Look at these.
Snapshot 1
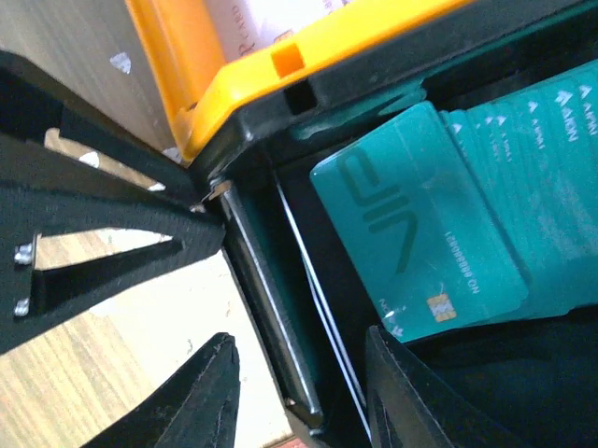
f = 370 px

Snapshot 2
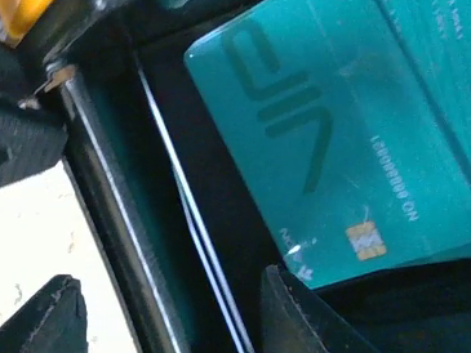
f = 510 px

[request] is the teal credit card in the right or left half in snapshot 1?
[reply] Right
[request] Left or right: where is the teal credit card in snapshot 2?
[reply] Right
